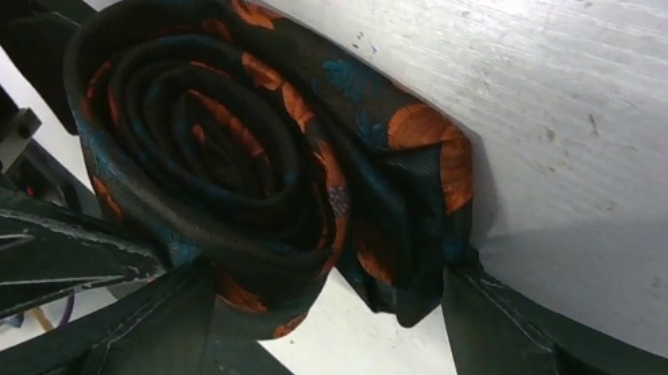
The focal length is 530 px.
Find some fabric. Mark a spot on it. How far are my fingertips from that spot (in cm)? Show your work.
Where the fingertips would meet: pixel (320, 250), depth ≈ 14.9 cm
Fabric: pixel (244, 145), depth ≈ 15.1 cm
Forward = object depth - fingertip depth = 15.1 - 14.9 = 0.2 cm
Right of the fingertips ≈ -2.1 cm
Down from the fingertips ≈ -3.0 cm
Total distance = √(forward² + right² + down²) = √(0.2² + (-2.1)² + (-3.0)²) = 3.7 cm
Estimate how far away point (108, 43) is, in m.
0.160
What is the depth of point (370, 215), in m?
0.143
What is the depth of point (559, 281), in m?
0.129
